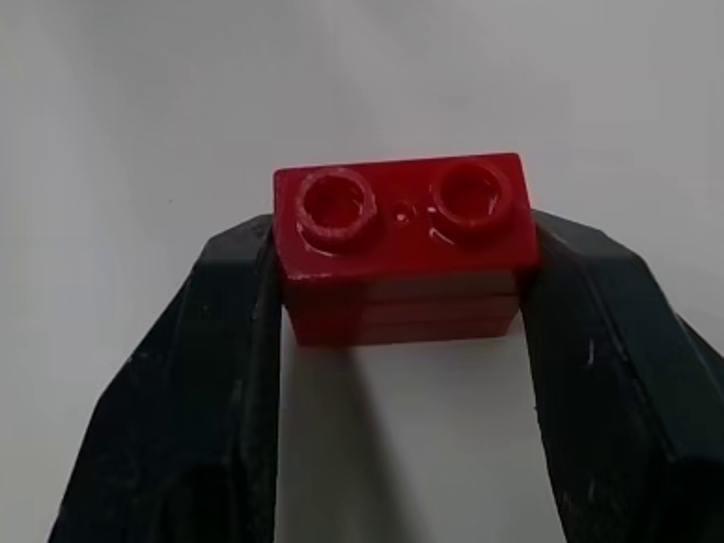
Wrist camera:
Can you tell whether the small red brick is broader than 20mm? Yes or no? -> Yes.
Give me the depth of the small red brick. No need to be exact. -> ~87mm.
